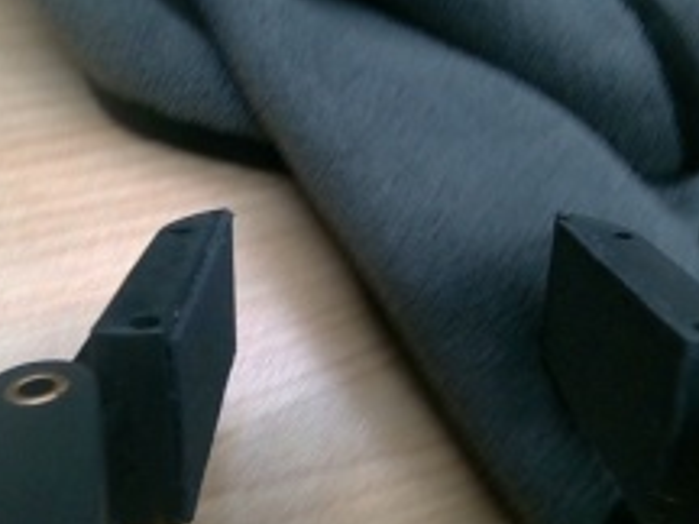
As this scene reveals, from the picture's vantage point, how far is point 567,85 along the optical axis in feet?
0.486

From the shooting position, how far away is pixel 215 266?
0.090 metres

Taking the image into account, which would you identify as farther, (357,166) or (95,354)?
(357,166)

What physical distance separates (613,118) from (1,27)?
14.5cm

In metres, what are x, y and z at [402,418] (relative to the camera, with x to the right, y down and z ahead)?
(0.010, 0.029, 0.133)

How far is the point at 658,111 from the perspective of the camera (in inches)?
5.86

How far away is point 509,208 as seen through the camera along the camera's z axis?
11.7cm

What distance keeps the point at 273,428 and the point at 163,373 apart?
5.8cm

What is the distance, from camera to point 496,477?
0.348ft

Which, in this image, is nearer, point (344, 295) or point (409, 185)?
point (409, 185)

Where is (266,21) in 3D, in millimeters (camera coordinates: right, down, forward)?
(-17, -49, 141)

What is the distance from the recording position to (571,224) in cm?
9.6

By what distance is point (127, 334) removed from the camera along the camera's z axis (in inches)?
2.76

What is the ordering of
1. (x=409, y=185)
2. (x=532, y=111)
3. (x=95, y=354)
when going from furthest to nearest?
(x=532, y=111)
(x=409, y=185)
(x=95, y=354)

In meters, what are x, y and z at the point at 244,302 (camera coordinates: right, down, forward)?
(-0.021, 0.008, 0.139)

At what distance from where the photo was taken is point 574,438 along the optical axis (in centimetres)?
9.8

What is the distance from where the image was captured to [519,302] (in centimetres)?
10.9

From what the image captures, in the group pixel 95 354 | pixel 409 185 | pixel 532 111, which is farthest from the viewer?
pixel 532 111

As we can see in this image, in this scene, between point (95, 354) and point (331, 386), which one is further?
point (331, 386)

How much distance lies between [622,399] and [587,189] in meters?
0.054

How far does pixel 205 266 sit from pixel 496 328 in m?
0.046

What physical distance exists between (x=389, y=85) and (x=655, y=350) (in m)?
0.083

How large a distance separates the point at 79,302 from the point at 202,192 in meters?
0.036
